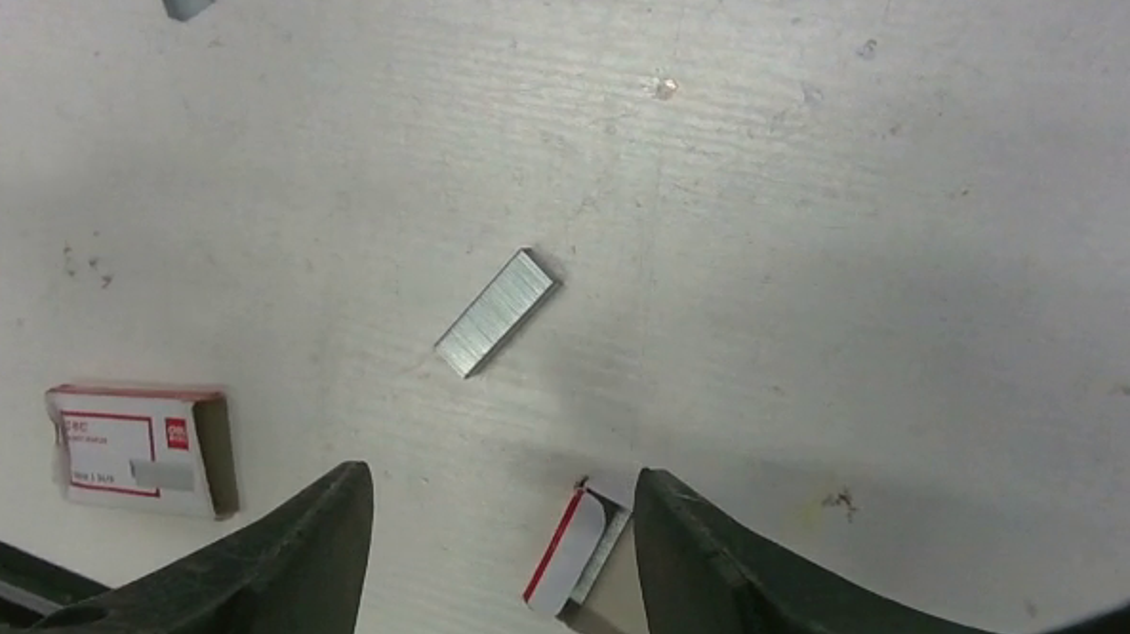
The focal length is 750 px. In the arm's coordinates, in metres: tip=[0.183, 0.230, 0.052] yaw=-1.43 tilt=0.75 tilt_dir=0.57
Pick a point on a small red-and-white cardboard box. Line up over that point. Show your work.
Small red-and-white cardboard box: at (136, 446)
Going straight down, the gripper lands at: (576, 423)
Error right in the image ≈ -0.142 m
Error up in the image ≈ -0.018 m
Image right, in the arm's axes = (cos(yaw), sin(yaw)) = (cos(-1.43), sin(-1.43)) = (0.140, -0.990)
Image up, in the arm's axes = (-sin(yaw), cos(yaw)) = (0.990, 0.140)
Move = error right × image right + error up × image up = -0.142 × (0.140, -0.990) + (-0.018) × (0.990, 0.140) = (-0.038, 0.138) m
New position = tip + move = (0.183, 0.230) + (-0.038, 0.138) = (0.145, 0.368) m
Distance to move = √((-0.038)² + 0.138²) = 0.143 m
Lined up to begin with (within 0.02 m)? 0.143 ≥ 0.02, so no
